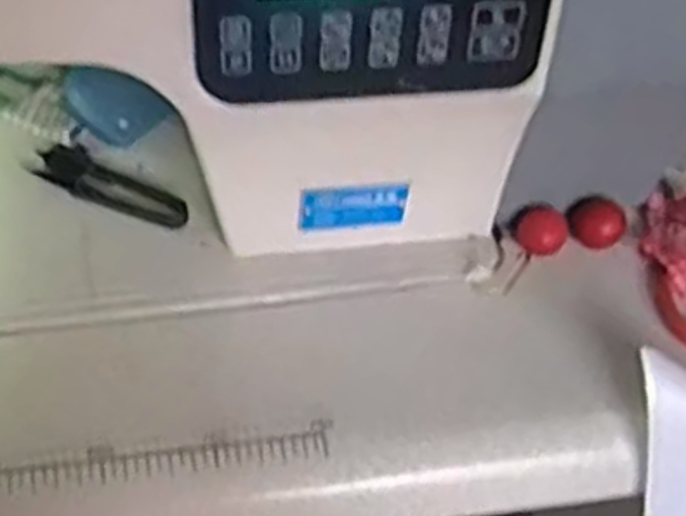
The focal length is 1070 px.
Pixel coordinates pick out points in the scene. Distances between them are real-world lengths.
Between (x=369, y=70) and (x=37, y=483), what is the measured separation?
232 millimetres

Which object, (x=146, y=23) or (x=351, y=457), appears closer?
(x=146, y=23)

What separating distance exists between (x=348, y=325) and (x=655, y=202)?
0.610ft

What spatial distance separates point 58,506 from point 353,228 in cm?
20.3

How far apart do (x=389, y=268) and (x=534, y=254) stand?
76mm

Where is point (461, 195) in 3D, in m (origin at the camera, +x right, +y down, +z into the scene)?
(0.059, -0.031, 0.552)

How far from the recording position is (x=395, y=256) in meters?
0.563

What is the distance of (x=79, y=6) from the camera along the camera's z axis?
430 millimetres

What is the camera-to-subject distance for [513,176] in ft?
1.809

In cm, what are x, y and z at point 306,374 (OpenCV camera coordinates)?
(-1.8, 5.6, 51.5)

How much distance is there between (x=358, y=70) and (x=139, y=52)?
0.092 m

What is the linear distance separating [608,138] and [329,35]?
0.167 meters

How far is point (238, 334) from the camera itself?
0.527m

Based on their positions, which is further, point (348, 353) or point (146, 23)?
point (348, 353)

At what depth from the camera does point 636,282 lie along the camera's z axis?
0.562m

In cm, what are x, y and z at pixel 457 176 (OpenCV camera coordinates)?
(5.6, -4.0, 53.7)

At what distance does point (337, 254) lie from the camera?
55.7 centimetres

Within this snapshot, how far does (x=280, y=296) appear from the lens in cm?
53.9

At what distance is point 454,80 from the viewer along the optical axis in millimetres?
473

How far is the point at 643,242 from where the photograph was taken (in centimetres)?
57.6
